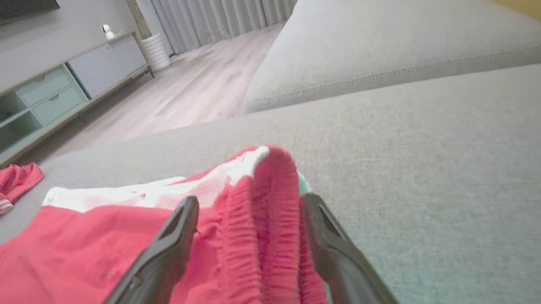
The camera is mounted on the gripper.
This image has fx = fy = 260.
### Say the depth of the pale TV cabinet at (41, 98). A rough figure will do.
About 1725 millimetres.

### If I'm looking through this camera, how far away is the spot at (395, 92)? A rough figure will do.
About 309 millimetres.

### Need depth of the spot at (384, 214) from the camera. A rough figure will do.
About 160 millimetres.

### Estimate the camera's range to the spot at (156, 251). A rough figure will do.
About 74 millimetres.

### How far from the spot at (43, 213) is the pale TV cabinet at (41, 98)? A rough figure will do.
About 2094 millimetres.

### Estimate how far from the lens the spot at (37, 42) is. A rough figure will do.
About 2050 millimetres.

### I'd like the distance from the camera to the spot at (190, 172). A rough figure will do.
About 258 millimetres.

